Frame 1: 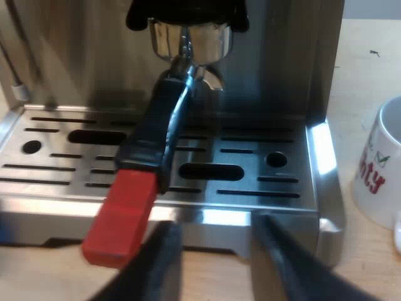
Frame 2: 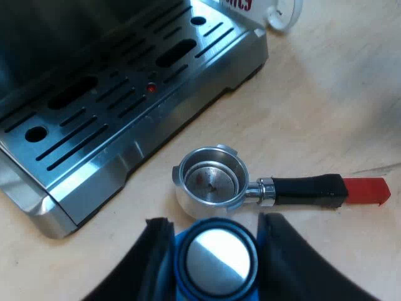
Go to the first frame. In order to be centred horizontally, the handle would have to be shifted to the right.
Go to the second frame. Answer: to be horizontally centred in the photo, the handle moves left.
